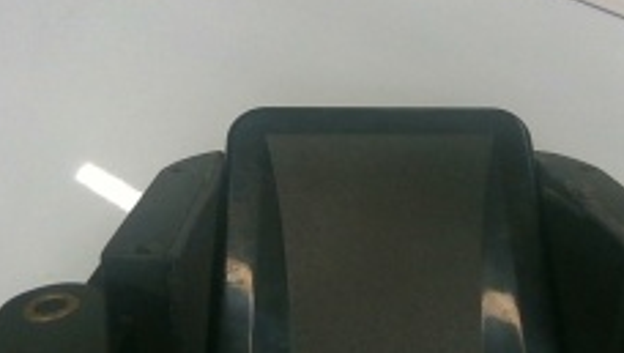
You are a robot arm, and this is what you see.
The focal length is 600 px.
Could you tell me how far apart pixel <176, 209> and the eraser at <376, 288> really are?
2.9 centimetres.
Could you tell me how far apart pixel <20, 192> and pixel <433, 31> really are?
10.1 centimetres.
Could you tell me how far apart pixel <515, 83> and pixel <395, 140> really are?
5.7 centimetres.
